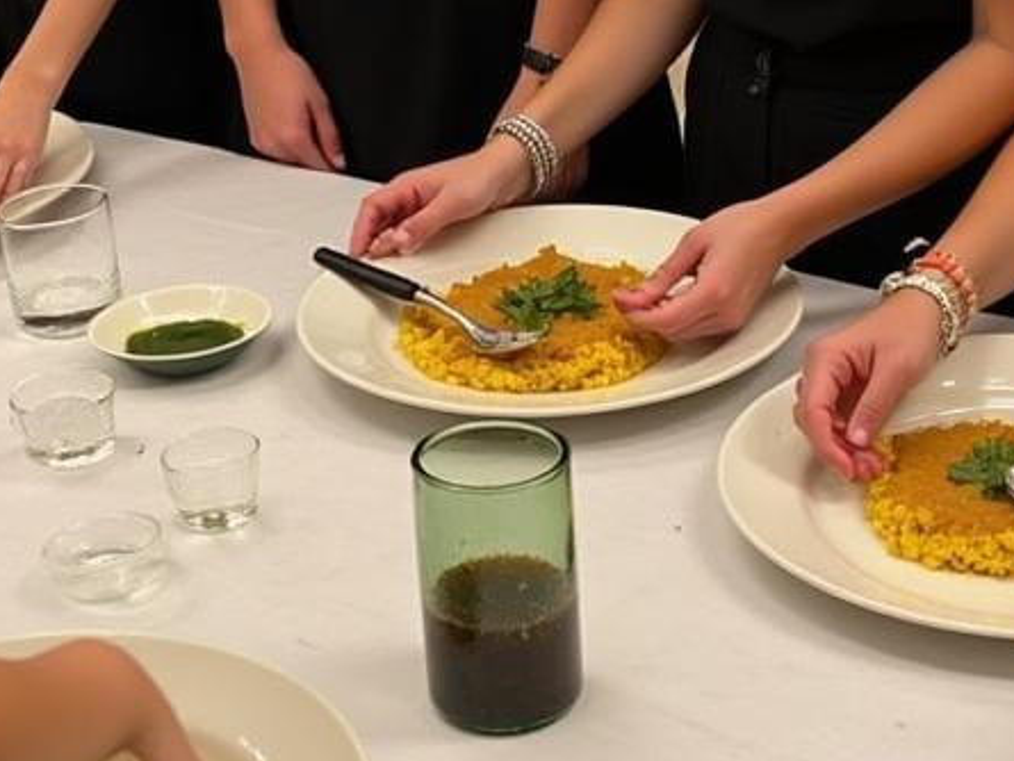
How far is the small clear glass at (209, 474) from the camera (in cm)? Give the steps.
Edge pixels: (211, 427), (211, 533)
Physical span ≈ 7.4 cm
Apparent span = 533 - 427 = 106 px
Focal length ≈ 2040 px
Depth = focal length × physical span / apparent span = 2040 × 7.4 / 106 = 142.4 cm
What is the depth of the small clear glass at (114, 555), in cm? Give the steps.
Edge pixels: (45, 560), (168, 560)
Physical span ≈ 8.2 cm
Apparent span = 168 - 45 = 123 px
Depth = focal length × physical span / apparent span = 2040 × 8.2 / 123 = 136.0 cm
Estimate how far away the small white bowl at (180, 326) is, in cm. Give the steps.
Edge pixels: (96, 350), (272, 310)
Physical span ≈ 15.0 cm
Apparent span = √((272 - 96)² + (350 - 310)²) = 180 px
Depth = focal length × physical span / apparent span = 2040 × 15.0 / 180 = 170.0 cm
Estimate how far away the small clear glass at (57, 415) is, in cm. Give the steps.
Edge pixels: (12, 420), (116, 420)
Physical span ≈ 7.7 cm
Apparent span = 116 - 12 = 104 px
Depth = focal length × physical span / apparent span = 2040 × 7.7 / 104 = 151.0 cm
